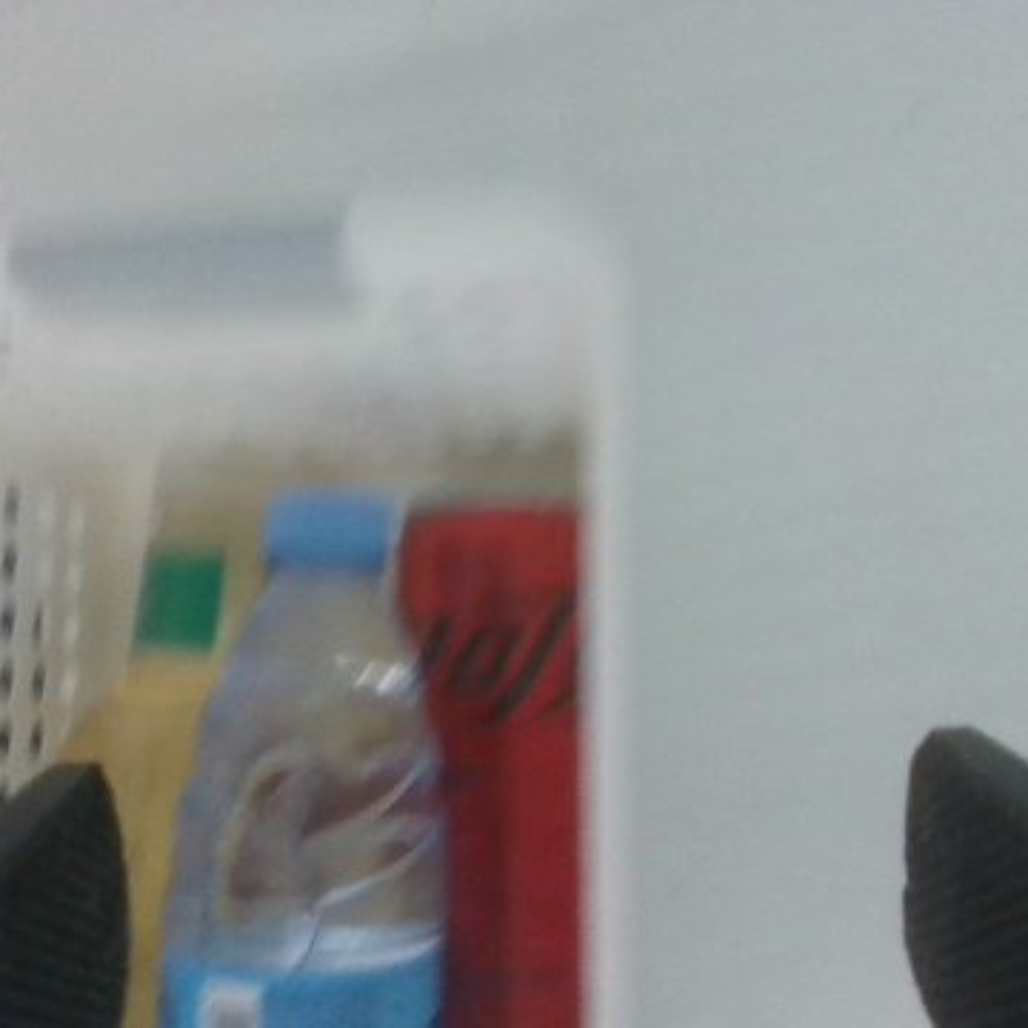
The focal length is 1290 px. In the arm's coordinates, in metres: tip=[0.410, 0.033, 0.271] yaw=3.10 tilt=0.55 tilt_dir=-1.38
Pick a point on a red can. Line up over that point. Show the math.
Red can: pixel (506, 718)
Spot straight below the gripper: (638, 769)
Error right in the picture: about -0.028 m
Error up in the picture: about 0.015 m
Picture right, in the arm's axes = (cos(yaw), sin(yaw)) = (cos(3.10), sin(3.10)) = (-0.999, 0.042)
Picture up, in the arm's axes = (-sin(yaw), cos(yaw)) = (-0.042, -0.999)
Move = error right * picture right + error up * picture up = -0.028 * (-0.999, 0.042) + 0.015 * (-0.042, -0.999) = (0.027, -0.016) m
Target = tip + move = (0.410, 0.033) + (0.027, -0.016) = (0.437, 0.017) m
Length of the move = sqrt(0.027^2 + (-0.016)^2) = 0.031 m
Lined up already (within 0.02 m)? 0.031 >= 0.02, so no
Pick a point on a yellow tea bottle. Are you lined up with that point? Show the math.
Yellow tea bottle: pixel (164, 672)
Spot straight below the gripper: (638, 769)
Error right in the picture: about -0.123 m
Error up in the picture: about 0.030 m
Picture right, in the arm's axes = (cos(yaw), sin(yaw)) = (cos(3.10), sin(3.10)) = (-0.999, 0.042)
Picture up, in the arm's axes = (-sin(yaw), cos(yaw)) = (-0.042, -0.999)
Move = error right * picture right + error up * picture up = -0.123 * (-0.999, 0.042) + 0.030 * (-0.042, -0.999) = (0.122, -0.035) m
Target = tip + move = (0.410, 0.033) + (0.122, -0.035) = (0.532, -0.002) m
Length of the move = sqrt(0.122^2 + (-0.035)^2) = 0.127 m
Lined up (within 0.02 m)? 0.127 >= 0.02, so no
